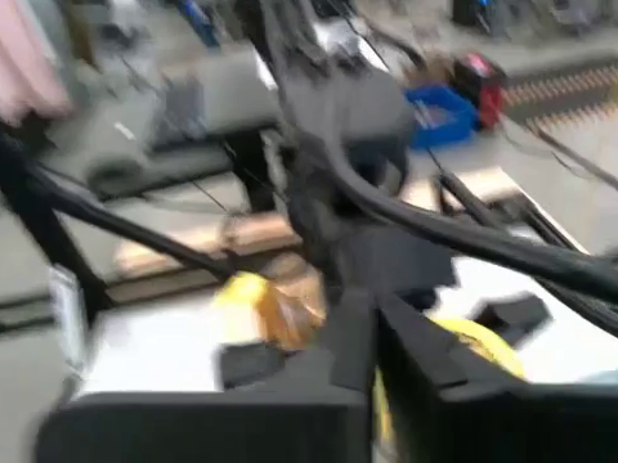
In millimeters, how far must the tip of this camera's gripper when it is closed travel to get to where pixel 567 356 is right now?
521

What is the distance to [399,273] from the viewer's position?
199mm

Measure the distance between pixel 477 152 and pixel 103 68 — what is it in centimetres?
311.4

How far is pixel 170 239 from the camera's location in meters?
0.618

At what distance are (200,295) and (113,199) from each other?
12.32 inches

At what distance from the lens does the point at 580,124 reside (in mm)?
2710

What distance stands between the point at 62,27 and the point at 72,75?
1.158 ft

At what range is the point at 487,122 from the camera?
2.666m

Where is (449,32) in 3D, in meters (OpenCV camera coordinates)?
(1.445, -2.038, 4.180)

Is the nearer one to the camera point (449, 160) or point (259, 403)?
point (259, 403)

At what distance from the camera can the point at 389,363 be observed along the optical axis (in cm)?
8.4

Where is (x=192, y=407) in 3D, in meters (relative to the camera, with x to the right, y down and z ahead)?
(-0.009, 0.014, 0.034)

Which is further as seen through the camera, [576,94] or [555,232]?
[576,94]

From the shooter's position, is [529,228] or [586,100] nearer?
[529,228]

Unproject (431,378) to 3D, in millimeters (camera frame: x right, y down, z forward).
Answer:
(18, 22, 60)

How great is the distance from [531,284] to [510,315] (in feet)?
1.402

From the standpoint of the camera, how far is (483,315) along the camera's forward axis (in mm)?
249

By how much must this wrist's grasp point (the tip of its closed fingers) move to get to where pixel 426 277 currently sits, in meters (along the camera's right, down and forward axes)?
(0.040, 0.003, 0.090)

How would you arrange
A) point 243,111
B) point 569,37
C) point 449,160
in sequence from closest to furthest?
point 243,111, point 449,160, point 569,37

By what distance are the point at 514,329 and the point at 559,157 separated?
8.679 ft

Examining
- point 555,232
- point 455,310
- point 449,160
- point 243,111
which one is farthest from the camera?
point 449,160

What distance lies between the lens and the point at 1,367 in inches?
25.77

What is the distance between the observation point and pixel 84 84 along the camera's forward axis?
359.0cm

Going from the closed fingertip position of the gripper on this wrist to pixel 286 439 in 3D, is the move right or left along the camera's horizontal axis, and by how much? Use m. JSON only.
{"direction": "left", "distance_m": 0.019}

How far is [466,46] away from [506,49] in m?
0.464

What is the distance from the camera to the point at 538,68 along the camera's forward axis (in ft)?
11.779

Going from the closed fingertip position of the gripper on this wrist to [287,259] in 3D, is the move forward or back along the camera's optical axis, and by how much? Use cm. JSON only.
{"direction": "forward", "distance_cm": 46.1}
